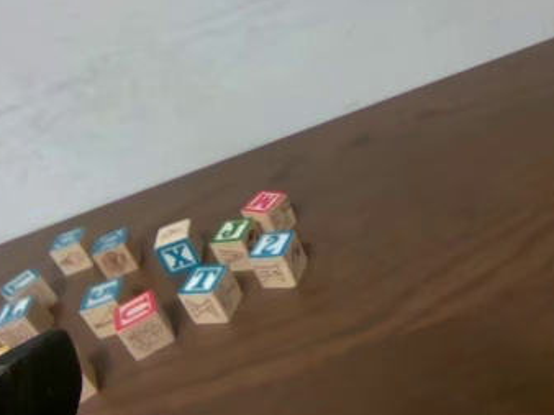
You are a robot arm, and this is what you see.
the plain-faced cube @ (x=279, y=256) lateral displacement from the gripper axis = Left: 43 mm.
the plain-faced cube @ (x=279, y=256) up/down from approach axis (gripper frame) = Down: 134 mm.
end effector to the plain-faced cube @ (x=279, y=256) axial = 248 mm.
